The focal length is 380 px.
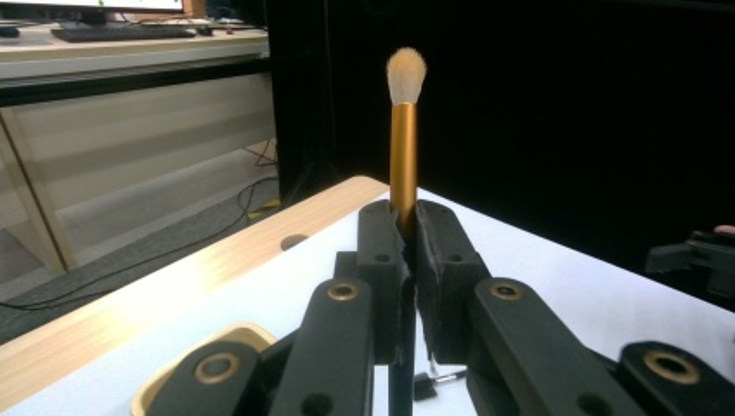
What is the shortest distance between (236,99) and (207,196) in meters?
0.504

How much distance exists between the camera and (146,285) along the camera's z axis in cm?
44.3

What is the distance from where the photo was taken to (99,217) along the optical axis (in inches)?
57.60

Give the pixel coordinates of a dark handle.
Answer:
(401, 389)

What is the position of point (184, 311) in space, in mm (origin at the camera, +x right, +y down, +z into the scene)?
(-189, 108, 389)

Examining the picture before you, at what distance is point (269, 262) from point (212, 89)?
129.7 centimetres

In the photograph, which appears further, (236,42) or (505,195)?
(236,42)

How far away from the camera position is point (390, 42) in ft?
4.094

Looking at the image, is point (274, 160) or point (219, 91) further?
point (274, 160)

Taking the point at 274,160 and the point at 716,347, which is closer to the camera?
the point at 716,347

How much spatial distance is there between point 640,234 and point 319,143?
45.02 inches

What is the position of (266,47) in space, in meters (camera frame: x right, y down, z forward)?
(-0.426, -0.678, 1.588)

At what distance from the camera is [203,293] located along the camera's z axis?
438 mm

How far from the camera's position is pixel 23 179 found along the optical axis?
1.109 m

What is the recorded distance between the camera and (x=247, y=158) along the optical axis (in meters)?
2.090

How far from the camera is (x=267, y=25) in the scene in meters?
1.204

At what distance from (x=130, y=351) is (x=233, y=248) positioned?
19.1 cm

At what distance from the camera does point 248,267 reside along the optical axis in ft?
1.594
